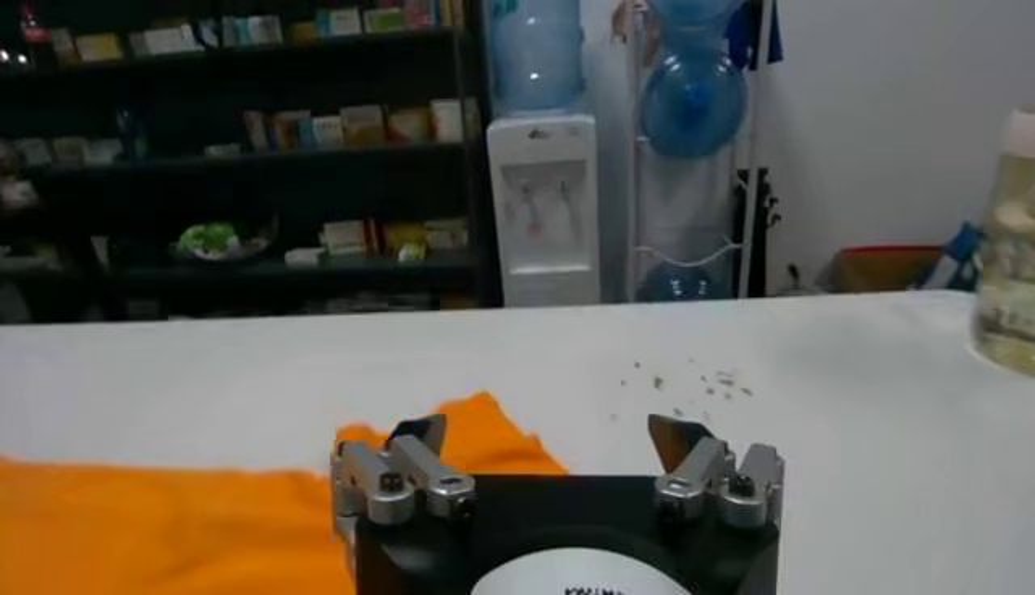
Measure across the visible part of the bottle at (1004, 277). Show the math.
Physical span: about 16.6 cm
Endpoints: (1004, 149), (1004, 364)
Span in the image = 364 - 149 = 215 px
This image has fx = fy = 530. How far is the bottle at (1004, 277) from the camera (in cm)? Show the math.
Distance from the camera = focal length * physical span / span in the image = 530 * 16.6 / 215 = 40.9 cm
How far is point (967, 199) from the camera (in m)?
1.730
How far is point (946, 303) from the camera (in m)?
0.521
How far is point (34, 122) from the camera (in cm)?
196.8
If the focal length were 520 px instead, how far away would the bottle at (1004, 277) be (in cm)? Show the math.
Distance from the camera = focal length * physical span / span in the image = 520 * 16.6 / 215 = 40.1 cm
